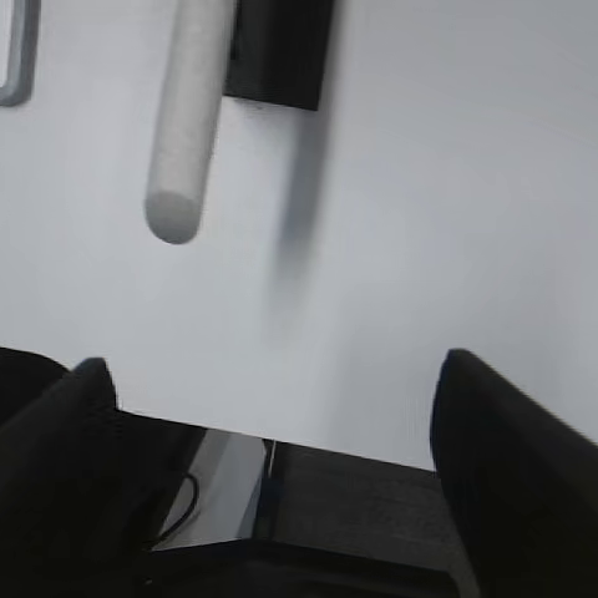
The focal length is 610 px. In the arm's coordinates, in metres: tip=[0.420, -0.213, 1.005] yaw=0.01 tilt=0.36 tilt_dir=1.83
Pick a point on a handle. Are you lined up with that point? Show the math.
Handle: at (202, 28)
Spot straight below the gripper: (308, 287)
Offset right in the image ≈ -0.030 m
Offset up in the image ≈ 0.098 m
Image right, in the arm's axes = (cos(yaw), sin(yaw)) = (cos(0.01), sin(0.01)) = (1.000, 0.010)
Image up, in the arm's axes = (-sin(yaw), cos(yaw)) = (-0.010, 1.000)
Move = offset right * image right + offset up * image up = -0.030 * (1.000, 0.010) + 0.098 * (-0.010, 1.000) = (-0.031, 0.098) m
New position = tip + move = (0.420, -0.213) + (-0.031, 0.098) = (0.389, -0.115) m
Distance to move = sqrt((-0.031)^2 + 0.098^2) = 0.103 m
Lined up (within 0.02 m)? 0.103 >= 0.02, so no
